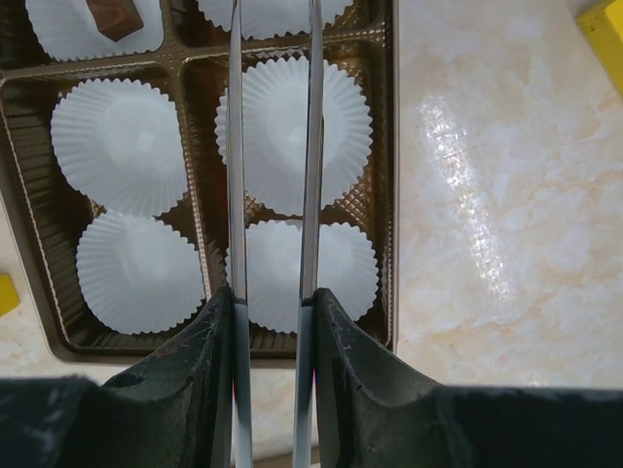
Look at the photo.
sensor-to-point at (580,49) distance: 22 cm
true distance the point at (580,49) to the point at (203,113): 19 cm
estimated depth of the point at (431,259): 26 cm
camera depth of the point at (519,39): 22 cm
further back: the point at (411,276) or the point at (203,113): The point at (411,276)
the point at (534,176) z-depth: 24 cm
